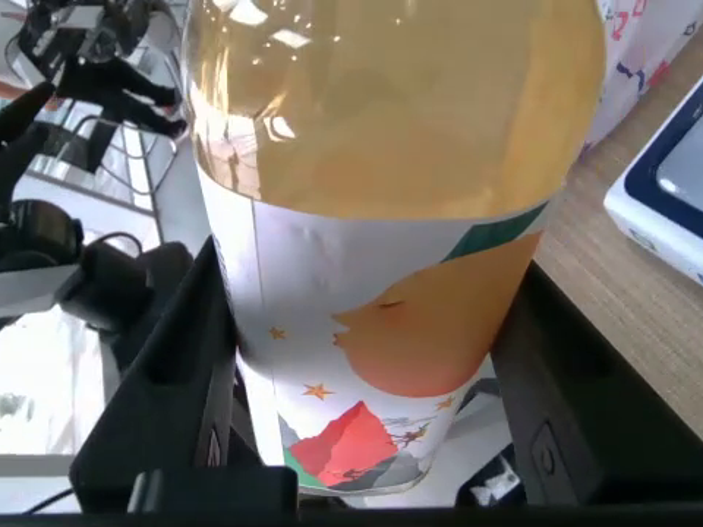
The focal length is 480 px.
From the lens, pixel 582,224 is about 13.9 inches away.
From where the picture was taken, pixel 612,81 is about 11.9 inches away.
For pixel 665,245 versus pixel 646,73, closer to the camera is pixel 665,245.
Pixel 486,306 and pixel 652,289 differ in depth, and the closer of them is pixel 486,306.
